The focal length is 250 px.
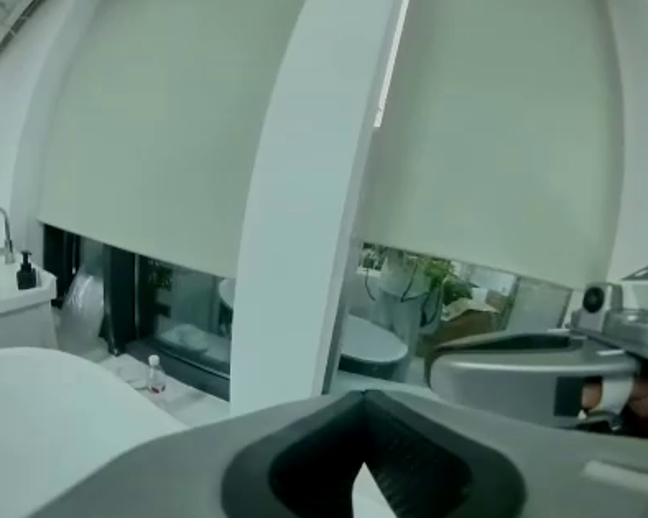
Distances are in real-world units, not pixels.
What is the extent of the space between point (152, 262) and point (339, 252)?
111.7 cm

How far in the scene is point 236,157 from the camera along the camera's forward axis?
2.324ft

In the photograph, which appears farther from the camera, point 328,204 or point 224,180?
point 224,180

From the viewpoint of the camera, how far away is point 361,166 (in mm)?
542

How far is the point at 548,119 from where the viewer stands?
0.496 meters

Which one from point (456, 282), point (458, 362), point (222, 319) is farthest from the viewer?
point (222, 319)

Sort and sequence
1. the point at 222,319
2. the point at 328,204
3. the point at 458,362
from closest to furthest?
the point at 458,362
the point at 328,204
the point at 222,319

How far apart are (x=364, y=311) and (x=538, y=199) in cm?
74.3

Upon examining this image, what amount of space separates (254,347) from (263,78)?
0.757 meters

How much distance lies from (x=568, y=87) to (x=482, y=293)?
801mm

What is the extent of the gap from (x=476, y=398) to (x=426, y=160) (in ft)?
2.095

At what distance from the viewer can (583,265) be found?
1.632 feet

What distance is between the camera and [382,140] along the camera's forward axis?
0.624 metres

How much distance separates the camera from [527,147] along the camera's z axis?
0.523 meters

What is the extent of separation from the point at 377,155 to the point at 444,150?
18.2 centimetres

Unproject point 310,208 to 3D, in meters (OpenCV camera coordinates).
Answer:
(-0.029, -0.102, 0.495)

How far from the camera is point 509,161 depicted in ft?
1.775

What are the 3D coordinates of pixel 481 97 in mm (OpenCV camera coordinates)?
(419, -465, 545)

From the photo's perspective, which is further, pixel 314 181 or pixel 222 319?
pixel 222 319

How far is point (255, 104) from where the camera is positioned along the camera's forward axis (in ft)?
2.242

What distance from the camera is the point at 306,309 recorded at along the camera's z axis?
51.2 cm

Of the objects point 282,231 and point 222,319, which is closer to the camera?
point 282,231

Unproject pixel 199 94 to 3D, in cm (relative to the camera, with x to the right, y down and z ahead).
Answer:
(-42.9, -54.8, 73.4)
